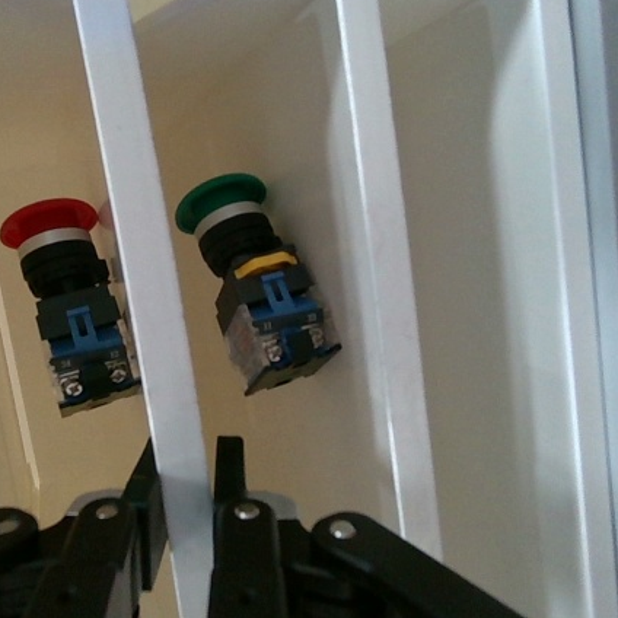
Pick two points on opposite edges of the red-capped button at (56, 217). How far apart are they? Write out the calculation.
True size ≈ 3.7 cm
Edge pixels: (0, 231), (93, 208)
Apparent size = sqrt((93 - 0)^2 + (231 - 208)^2) = 96 px
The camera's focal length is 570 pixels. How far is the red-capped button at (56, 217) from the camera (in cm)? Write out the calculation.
Depth = focal length * true size / apparent size = 570 * 3.7 / 96 = 22.0 cm
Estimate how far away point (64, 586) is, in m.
0.088
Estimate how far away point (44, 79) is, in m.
0.212
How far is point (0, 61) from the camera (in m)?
0.186
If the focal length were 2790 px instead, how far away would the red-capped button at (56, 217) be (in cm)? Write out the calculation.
Depth = focal length * true size / apparent size = 2790 * 3.7 / 96 = 107.5 cm
